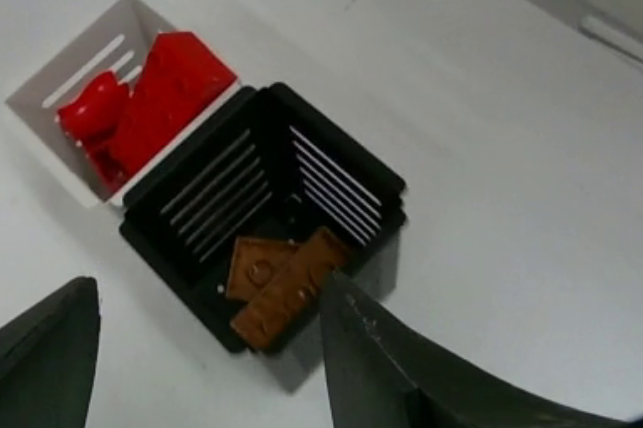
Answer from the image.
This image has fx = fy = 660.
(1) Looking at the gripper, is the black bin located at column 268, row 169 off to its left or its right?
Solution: Right.
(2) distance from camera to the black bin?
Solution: 31.2 centimetres.
